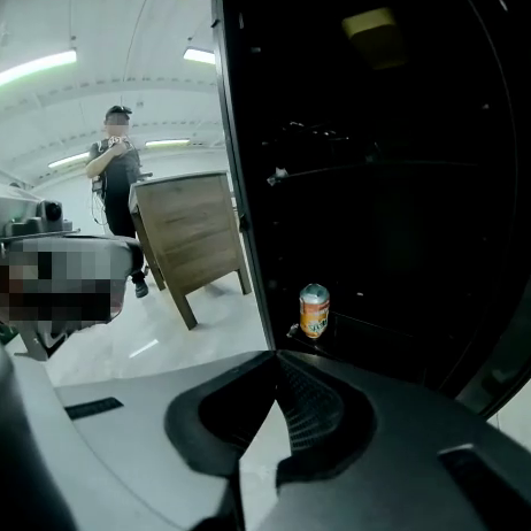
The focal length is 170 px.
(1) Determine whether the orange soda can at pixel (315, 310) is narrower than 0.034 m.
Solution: Nope.
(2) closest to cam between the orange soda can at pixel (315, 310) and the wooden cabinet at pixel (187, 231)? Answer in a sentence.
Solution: The orange soda can is nearer.
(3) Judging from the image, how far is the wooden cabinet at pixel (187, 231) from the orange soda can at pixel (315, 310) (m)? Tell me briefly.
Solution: 0.755 m or so.
